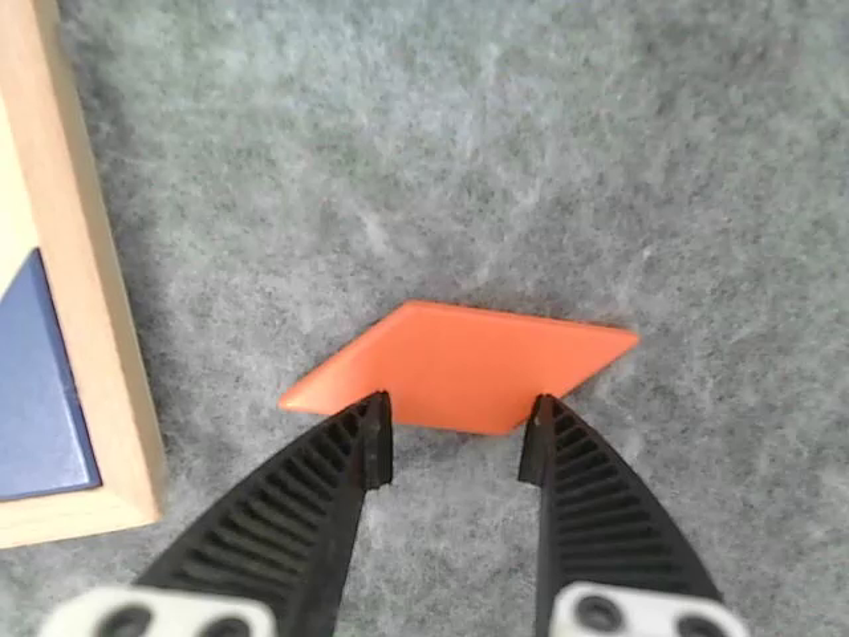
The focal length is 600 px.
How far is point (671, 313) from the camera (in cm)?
13.1
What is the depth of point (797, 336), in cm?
13.2
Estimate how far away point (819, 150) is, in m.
0.13
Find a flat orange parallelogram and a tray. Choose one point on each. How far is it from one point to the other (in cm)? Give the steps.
Flat orange parallelogram: pixel (458, 365), depth ≈ 12.5 cm
Tray: pixel (80, 266), depth ≈ 11.5 cm
Difference in the image plane ≈ 7.5 cm
Depth difference = 12.5 − 11.5 = 1.0 cm
Distance = √(difference in the image plane² + depth difference²) = √(7.5² + 1.0²) = 7.6 cm
